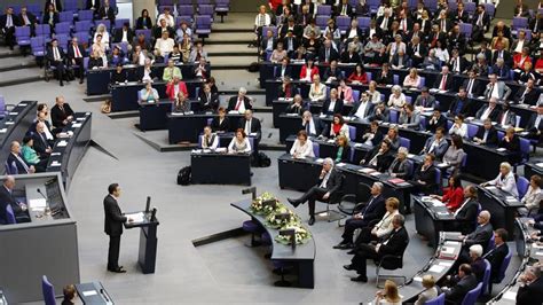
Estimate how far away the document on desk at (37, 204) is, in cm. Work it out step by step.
Edge pixels: (28, 204), (47, 204)
True size ~ 28.7 cm
Size in the image = 47 - 28 = 19 px
Focal length ~ 920 px
Distance = focal length * true size / size in the image = 920 * 28.7 / 19 = 1389.7 cm
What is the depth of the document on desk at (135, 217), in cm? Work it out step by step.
Edge pixels: (124, 216), (144, 213)
True size ~ 30.8 cm
Size in the image = sqrt((144 - 124)**2 + (216 - 213)**2) = 20 px
Distance = focal length * true size / size in the image = 920 * 30.8 / 20 = 1416.8 cm
